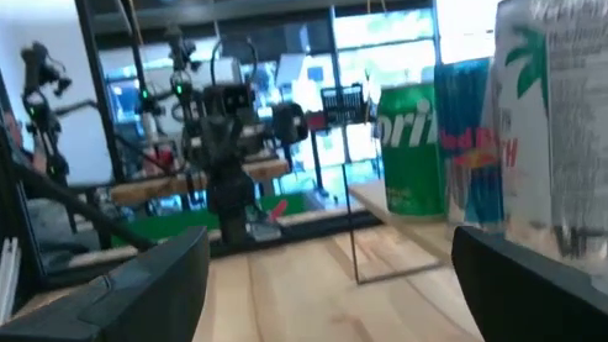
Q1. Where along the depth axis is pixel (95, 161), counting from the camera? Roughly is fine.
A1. Approximately 2416 millimeters.

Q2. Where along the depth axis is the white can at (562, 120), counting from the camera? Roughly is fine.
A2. Approximately 177 millimeters.

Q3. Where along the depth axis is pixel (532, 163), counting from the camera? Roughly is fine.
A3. Approximately 188 millimeters.

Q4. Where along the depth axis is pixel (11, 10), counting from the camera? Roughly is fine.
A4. Approximately 3065 millimeters.

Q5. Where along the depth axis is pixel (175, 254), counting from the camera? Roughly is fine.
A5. Approximately 84 millimeters.

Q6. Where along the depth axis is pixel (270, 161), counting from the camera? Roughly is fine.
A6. Approximately 1967 millimeters.

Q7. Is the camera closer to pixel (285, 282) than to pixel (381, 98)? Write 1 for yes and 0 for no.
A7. 0

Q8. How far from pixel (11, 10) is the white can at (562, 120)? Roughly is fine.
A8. That's roughly 3905 millimeters.

